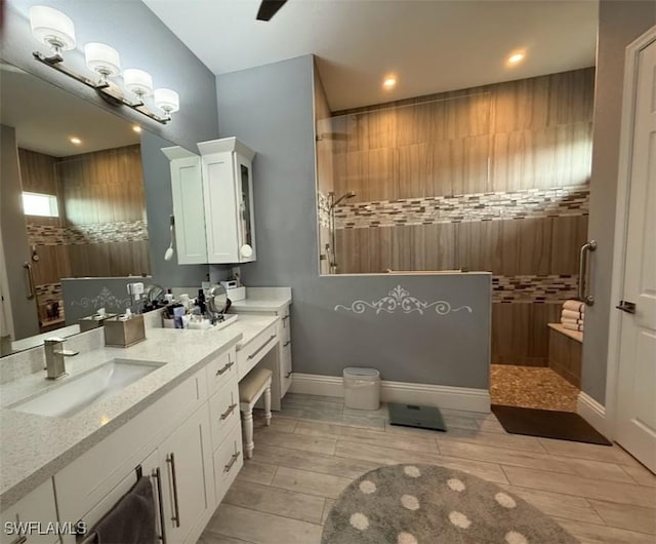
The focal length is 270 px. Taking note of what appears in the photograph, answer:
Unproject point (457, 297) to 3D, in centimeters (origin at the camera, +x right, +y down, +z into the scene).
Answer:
(105, 20, 216)

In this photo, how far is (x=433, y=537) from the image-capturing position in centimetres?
122

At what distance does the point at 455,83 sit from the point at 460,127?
1.44 feet

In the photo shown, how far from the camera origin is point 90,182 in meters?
1.37

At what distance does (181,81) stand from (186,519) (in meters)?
2.73

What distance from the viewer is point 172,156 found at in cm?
195

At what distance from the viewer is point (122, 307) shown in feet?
5.08

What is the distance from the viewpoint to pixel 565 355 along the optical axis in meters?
2.68

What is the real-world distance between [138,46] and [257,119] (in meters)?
0.93

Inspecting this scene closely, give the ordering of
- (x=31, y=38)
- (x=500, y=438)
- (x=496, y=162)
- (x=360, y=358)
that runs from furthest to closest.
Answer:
(x=496, y=162) → (x=360, y=358) → (x=500, y=438) → (x=31, y=38)

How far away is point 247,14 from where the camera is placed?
6.07 feet

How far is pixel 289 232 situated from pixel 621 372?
8.40 feet

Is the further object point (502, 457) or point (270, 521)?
point (502, 457)

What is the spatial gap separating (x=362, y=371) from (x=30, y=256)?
216cm

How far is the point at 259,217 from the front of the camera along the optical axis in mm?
2508

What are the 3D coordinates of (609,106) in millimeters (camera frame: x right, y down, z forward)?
(1835, -1080, 1749)

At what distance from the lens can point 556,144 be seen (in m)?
2.84

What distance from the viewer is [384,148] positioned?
3260 mm

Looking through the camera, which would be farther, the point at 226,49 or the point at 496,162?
the point at 496,162

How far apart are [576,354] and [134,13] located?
14.2 feet

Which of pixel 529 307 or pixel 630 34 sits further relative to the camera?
pixel 529 307

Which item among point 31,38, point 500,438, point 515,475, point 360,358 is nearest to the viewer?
point 31,38

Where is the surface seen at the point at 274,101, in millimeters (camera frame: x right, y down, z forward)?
(-480, -1523, 2393)
